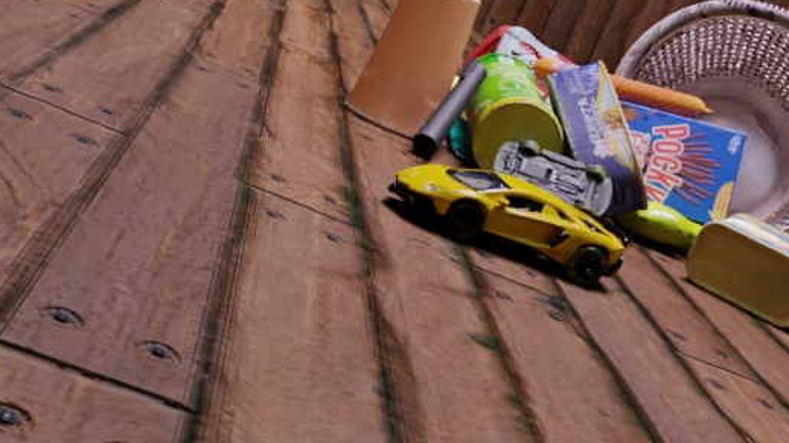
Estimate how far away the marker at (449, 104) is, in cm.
109.9
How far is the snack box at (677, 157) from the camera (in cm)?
118.5
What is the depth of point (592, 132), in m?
1.094
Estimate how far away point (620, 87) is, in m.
1.190
